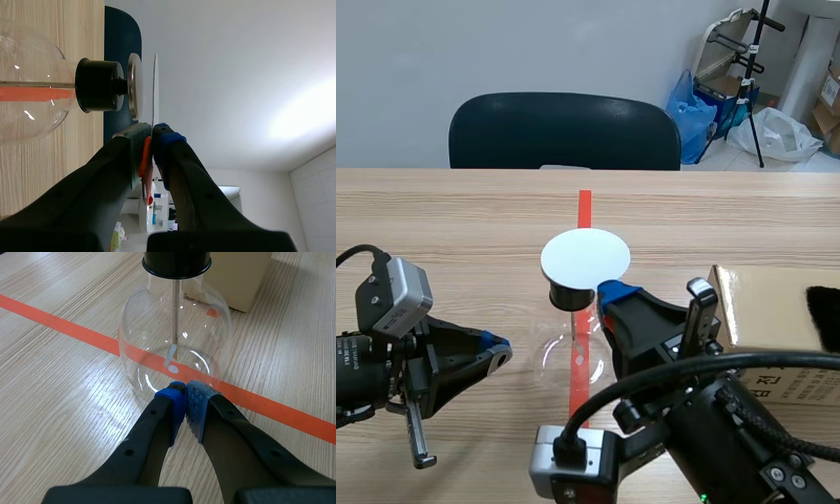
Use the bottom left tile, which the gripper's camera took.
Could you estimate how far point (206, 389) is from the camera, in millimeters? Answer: 127 millimeters
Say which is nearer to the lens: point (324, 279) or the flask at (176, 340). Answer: the flask at (176, 340)
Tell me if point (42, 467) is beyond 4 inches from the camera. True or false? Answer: true
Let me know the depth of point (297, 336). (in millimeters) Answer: 247 millimeters
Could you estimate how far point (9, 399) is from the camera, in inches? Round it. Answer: 8 inches
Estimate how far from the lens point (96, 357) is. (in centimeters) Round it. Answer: 22 centimeters
